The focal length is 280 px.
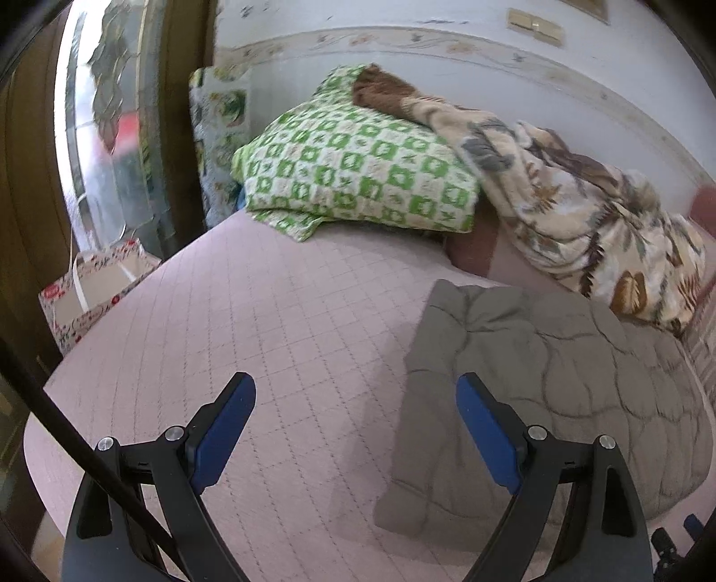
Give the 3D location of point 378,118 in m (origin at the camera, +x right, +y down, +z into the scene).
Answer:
(0.045, -0.372, 0.475)

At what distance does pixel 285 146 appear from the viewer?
50.5 centimetres

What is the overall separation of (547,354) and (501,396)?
76 millimetres

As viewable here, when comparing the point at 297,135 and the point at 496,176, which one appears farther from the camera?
the point at 297,135

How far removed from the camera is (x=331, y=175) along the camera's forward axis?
47.7 cm

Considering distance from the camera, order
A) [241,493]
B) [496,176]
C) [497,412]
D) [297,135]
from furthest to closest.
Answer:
[297,135] > [496,176] > [241,493] > [497,412]

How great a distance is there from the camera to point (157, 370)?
10.79 inches

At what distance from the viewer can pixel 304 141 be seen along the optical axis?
49.3cm

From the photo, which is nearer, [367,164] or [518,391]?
[518,391]

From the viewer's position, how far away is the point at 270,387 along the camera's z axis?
0.937 feet

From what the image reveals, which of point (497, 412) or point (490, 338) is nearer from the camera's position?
point (497, 412)

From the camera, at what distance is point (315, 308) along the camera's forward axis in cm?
39.7

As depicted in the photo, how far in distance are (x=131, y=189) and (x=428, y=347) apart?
893mm

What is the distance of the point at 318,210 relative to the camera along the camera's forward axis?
529 millimetres

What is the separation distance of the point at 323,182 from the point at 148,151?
2.034 ft

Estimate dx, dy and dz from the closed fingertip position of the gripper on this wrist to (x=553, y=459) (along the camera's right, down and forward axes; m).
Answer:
(0.055, 0.010, -0.078)

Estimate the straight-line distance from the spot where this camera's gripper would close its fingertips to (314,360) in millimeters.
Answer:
202

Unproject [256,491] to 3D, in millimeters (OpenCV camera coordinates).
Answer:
(-89, 170, 190)

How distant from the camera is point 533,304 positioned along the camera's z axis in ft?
0.93

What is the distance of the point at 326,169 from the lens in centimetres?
47.7

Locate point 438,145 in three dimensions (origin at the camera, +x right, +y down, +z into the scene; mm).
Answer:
(149, -280, 428)

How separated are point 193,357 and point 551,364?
401mm

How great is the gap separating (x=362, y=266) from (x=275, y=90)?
741 millimetres

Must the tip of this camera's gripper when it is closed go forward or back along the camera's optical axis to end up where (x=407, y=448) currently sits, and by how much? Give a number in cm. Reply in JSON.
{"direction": "forward", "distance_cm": 4.3}

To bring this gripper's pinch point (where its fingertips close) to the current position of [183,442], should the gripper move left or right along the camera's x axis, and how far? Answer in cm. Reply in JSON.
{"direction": "left", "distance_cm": 5.1}

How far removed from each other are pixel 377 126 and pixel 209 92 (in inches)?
21.56

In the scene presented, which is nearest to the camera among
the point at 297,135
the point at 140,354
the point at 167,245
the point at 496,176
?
the point at 140,354
